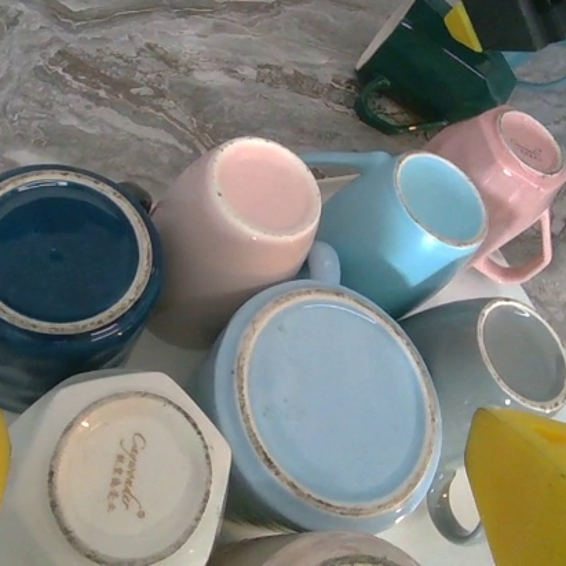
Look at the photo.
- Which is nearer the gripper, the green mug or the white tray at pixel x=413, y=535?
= white tray
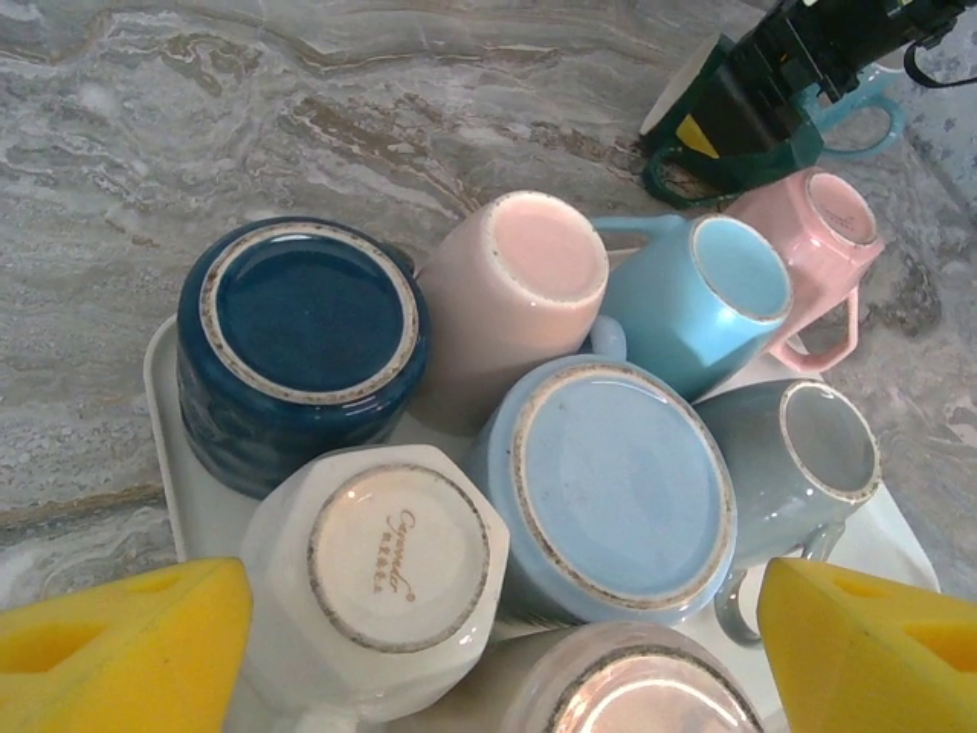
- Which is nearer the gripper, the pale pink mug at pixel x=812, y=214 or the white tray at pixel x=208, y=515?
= white tray
